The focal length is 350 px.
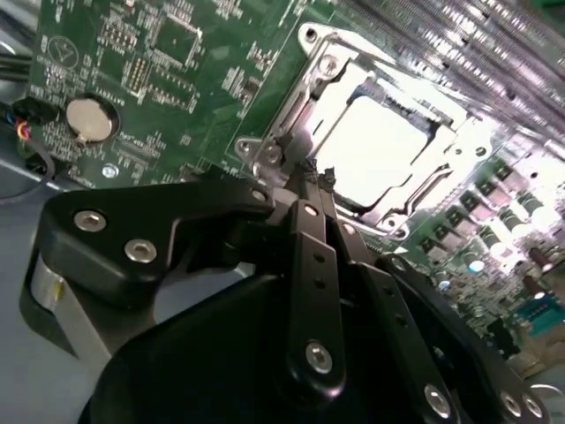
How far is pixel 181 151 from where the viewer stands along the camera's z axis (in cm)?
16.7

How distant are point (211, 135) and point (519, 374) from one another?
226mm

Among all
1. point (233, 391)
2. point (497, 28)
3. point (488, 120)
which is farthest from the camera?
point (488, 120)

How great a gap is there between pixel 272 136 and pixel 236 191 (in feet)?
0.183

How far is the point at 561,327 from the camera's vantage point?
20.2 centimetres

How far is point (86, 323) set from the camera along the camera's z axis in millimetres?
66

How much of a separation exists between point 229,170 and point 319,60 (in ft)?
0.216

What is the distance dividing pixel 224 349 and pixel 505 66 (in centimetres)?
15.0

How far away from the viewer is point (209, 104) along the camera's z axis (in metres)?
0.154

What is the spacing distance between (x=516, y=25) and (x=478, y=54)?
0.015 metres

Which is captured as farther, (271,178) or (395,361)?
(271,178)

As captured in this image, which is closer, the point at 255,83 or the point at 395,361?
the point at 395,361

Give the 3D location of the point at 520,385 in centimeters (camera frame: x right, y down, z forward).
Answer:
(5.8, 4.2, 8.4)

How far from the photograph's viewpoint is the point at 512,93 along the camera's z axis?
144mm

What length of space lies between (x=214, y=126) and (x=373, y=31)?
7.7cm

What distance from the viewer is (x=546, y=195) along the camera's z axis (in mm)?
172

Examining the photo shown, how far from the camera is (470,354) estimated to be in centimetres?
8.7

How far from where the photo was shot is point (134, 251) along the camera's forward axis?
0.232 feet

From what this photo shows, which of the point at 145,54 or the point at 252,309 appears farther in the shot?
the point at 145,54

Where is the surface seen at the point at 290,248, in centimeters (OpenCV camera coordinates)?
(0.2, 1.0, 9.5)

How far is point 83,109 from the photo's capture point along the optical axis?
151 millimetres

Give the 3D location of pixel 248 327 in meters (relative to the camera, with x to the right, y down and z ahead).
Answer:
(-0.007, 0.024, 0.071)

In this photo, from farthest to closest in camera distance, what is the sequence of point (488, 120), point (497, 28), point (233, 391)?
point (488, 120) > point (497, 28) > point (233, 391)
